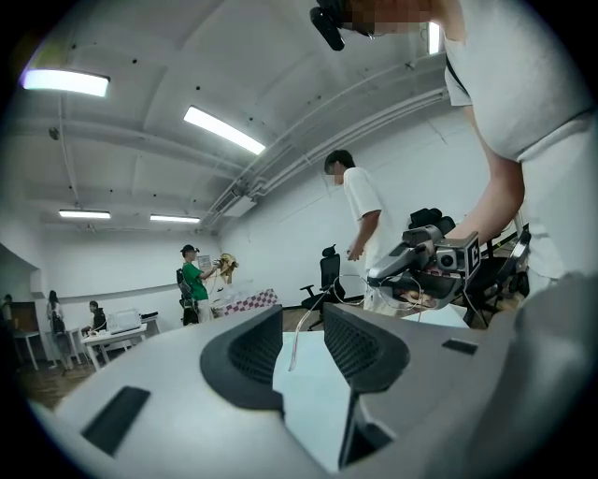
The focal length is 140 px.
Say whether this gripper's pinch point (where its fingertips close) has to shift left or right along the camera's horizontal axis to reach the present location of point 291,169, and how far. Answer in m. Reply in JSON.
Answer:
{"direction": "left", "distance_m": 0.212}

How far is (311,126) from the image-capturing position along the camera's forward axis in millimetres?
2364

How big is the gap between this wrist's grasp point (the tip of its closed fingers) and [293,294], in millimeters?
3111

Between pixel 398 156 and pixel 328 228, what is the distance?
76.26 inches

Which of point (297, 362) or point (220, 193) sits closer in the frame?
point (297, 362)

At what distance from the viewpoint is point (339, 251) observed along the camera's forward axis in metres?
2.61

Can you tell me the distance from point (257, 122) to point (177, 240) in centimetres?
357.5

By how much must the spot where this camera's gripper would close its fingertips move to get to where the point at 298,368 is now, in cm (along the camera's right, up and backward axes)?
(-1.6, -29.4, -18.5)

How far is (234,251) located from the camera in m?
3.96

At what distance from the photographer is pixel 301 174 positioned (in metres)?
3.08

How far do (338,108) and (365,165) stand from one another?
1180 millimetres

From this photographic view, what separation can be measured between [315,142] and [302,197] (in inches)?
47.64

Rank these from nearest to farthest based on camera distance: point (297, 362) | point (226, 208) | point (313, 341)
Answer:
point (297, 362), point (313, 341), point (226, 208)

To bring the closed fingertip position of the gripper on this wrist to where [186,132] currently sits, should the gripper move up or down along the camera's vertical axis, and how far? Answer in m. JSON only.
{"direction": "up", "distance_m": 1.760}

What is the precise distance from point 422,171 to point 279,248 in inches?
128.70

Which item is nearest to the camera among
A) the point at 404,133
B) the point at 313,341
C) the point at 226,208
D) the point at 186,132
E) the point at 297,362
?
the point at 297,362

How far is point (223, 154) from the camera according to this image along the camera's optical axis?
2.16 metres

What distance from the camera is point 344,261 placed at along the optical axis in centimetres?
255.3

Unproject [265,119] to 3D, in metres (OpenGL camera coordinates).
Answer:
(-0.631, 2.093, -2.048)

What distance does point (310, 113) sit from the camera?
170.3cm

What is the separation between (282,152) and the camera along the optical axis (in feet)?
8.26

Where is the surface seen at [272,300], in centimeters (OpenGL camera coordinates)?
(-49.7, -109.3, -227.5)

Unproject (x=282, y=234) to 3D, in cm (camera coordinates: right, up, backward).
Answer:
(-42.9, 6.1, -321.2)

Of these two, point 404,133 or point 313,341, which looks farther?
point 404,133

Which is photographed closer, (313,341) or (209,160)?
(313,341)

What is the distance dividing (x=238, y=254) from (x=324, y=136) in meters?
3.68

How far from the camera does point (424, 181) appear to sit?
1.91m
